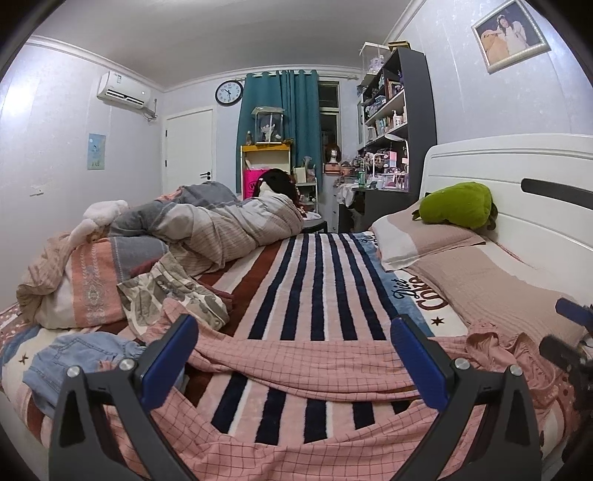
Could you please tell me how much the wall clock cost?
I'm afraid the photo can't show what the clock cost.

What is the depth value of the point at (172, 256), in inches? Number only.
22.5

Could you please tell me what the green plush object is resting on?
It is resting on a pillow near the headboard.

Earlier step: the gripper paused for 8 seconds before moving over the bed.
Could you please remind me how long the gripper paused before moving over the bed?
The gripper paused for 8 seconds.

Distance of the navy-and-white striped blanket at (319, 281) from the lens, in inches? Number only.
29.9

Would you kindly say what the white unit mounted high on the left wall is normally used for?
Cooling or heating the room's air.

